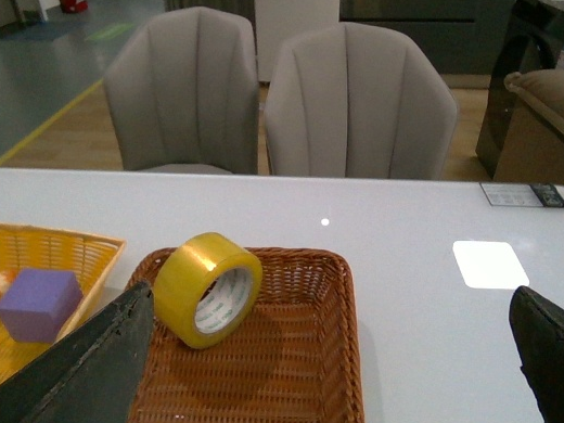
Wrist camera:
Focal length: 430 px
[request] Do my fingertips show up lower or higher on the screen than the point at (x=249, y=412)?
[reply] higher
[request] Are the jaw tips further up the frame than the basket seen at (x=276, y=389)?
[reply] yes
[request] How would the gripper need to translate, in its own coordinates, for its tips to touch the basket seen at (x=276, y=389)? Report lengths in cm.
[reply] 2.9 cm to the left, then 31.3 cm down, then 20.4 cm forward
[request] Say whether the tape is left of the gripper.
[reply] yes
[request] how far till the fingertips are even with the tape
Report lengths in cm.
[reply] 24.4 cm
